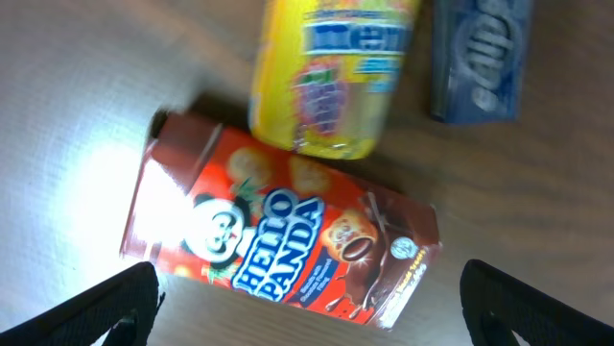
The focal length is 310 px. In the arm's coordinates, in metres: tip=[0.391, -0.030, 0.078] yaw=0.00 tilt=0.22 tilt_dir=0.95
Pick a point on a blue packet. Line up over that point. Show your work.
Blue packet: at (481, 30)
Spot straight below the gripper: (291, 225)
Error right in the picture ≈ 0.090 m
Error up in the picture ≈ 0.086 m
Picture right, in the arm's axes = (cos(yaw), sin(yaw)) = (cos(0.00), sin(0.00)) = (1.000, 0.000)
Picture up, in the arm's axes = (-sin(yaw), cos(yaw)) = (0.000, 1.000)
Move = error right × picture right + error up × picture up = 0.090 × (1.000, 0.000) + 0.086 × (0.000, 1.000) = (0.090, 0.086) m
New position = tip + move = (0.391, -0.030) + (0.090, 0.086) = (0.481, 0.056) m
Distance to move = √(0.090² + 0.086²) = 0.124 m
Lined up to begin with (within 0.02 m)? 0.124 ≥ 0.02, so no
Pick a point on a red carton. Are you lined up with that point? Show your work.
Red carton: at (252, 221)
Spot straight below the gripper: (291, 225)
Error right in the picture ≈ -0.016 m
Error up in the picture ≈ 0.003 m
Picture right, in the arm's axes = (cos(yaw), sin(yaw)) = (cos(0.00), sin(0.00)) = (1.000, 0.000)
Picture up, in the arm's axes = (-sin(yaw), cos(yaw)) = (0.000, 1.000)
Move = error right × picture right + error up × picture up = -0.016 × (1.000, 0.000) + 0.003 × (0.000, 1.000) = (-0.016, 0.003) m
New position = tip + move = (0.391, -0.030) + (-0.016, 0.003) = (0.375, -0.027) m
Distance to move = √((-0.016)² + 0.003²) = 0.016 m
Lined up (within 0.02 m)? 0.016 < 0.02, so yes
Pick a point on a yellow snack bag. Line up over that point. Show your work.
Yellow snack bag: at (336, 41)
Spot straight below the gripper: (291, 225)
Error right in the picture ≈ 0.016 m
Error up in the picture ≈ 0.075 m
Picture right, in the arm's axes = (cos(yaw), sin(yaw)) = (cos(0.00), sin(0.00)) = (1.000, 0.000)
Picture up, in the arm's axes = (-sin(yaw), cos(yaw)) = (0.000, 1.000)
Move = error right × picture right + error up × picture up = 0.016 × (1.000, 0.000) + 0.075 × (0.000, 1.000) = (0.016, 0.075) m
New position = tip + move = (0.391, -0.030) + (0.016, 0.075) = (0.407, 0.045) m
Distance to move = √(0.016² + 0.075²) = 0.077 m
Lined up to begin with (within 0.02 m)? 0.077 ≥ 0.02, so no
